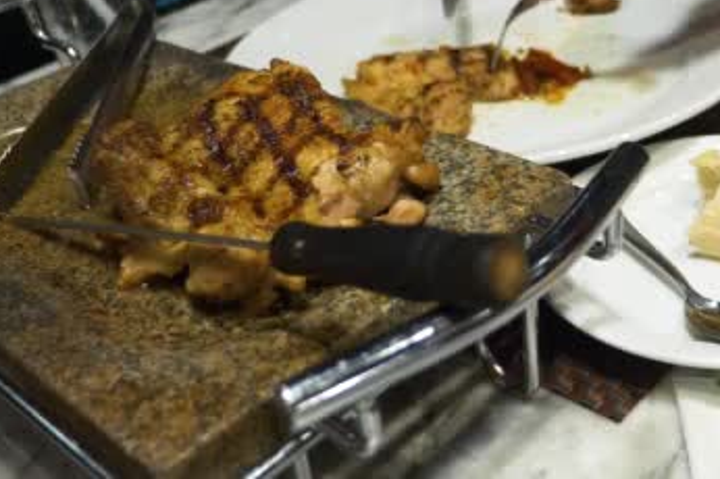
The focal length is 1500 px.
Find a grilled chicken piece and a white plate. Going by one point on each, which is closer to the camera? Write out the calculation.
Grilled chicken piece: at (254, 178), depth ~ 63.6 cm
White plate: at (625, 51), depth ~ 85.8 cm
Compare the depths: 63.6 < 85.8
Answer: grilled chicken piece
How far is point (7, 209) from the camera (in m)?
0.634
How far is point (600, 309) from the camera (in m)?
0.636
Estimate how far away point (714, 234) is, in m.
0.658
